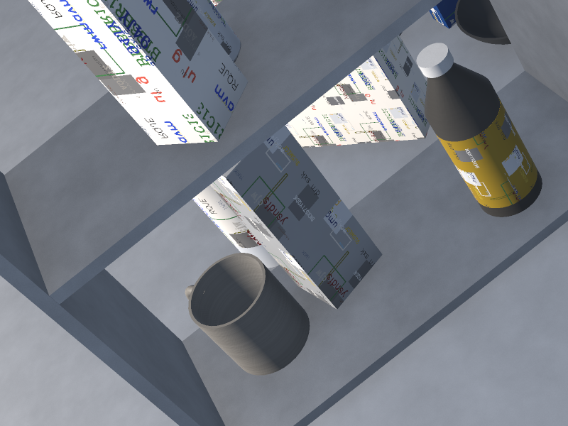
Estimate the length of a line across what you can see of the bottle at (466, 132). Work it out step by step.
True size ≈ 6.6 cm
Endpoints: (443, 146), (506, 110)
Apparent size = √((506 − 443)² + (146 − 110)²) = 73 px
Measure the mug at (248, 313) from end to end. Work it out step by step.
True size ≈ 12.5 cm
Endpoints: (206, 269), (292, 359)
Apparent size = √((292 − 206)² + (359 − 269)²) = 124 px
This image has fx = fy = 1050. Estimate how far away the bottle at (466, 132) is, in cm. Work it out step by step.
Distance from the camera = focal length × true size ÷ apparent size = 1050 × 6.6 ÷ 73 = 94.9 cm
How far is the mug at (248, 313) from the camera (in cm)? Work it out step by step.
Distance from the camera = focal length × true size ÷ apparent size = 1050 × 12.5 ÷ 124 = 105.8 cm
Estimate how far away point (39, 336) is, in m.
1.310
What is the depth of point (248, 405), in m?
1.051
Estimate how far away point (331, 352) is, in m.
1.038
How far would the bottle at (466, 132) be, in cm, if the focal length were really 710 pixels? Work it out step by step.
Distance from the camera = focal length × true size ÷ apparent size = 710 × 6.6 ÷ 73 = 64.2 cm
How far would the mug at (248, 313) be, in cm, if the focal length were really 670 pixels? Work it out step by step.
Distance from the camera = focal length × true size ÷ apparent size = 670 × 12.5 ÷ 124 = 67.5 cm
